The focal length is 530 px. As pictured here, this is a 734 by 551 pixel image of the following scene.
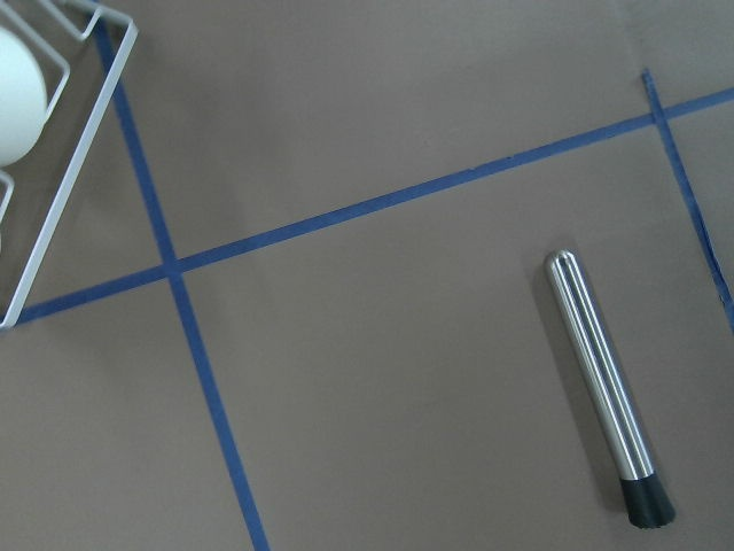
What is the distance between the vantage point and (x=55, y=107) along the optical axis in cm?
37.5

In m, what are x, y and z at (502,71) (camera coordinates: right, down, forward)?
(0.107, -0.163, 0.420)

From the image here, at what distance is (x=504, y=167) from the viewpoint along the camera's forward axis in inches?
16.31

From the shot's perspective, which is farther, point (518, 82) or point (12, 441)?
point (518, 82)

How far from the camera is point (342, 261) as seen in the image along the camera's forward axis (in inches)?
15.46

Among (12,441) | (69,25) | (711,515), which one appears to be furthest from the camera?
(711,515)

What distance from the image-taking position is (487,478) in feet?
1.291

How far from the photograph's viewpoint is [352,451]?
0.383 meters

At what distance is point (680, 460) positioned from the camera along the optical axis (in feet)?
1.357

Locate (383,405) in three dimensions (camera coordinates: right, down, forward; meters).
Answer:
(0.012, 0.092, 0.388)

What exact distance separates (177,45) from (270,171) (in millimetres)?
115

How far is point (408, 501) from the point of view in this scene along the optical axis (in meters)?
0.385

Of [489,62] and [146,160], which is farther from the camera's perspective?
[489,62]

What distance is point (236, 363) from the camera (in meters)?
0.378

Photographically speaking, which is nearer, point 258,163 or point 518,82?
point 258,163

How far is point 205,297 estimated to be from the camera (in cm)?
37.9

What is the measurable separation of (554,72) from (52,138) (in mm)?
380

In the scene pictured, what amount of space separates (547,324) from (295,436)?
0.206 metres

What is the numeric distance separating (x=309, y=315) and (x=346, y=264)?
46mm

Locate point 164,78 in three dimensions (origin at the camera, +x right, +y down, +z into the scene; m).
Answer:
(-0.147, -0.145, 0.387)

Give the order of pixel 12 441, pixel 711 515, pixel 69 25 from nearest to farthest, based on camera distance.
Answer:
pixel 12 441, pixel 69 25, pixel 711 515

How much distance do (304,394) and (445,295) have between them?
126mm

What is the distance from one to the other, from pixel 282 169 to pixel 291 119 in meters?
0.038
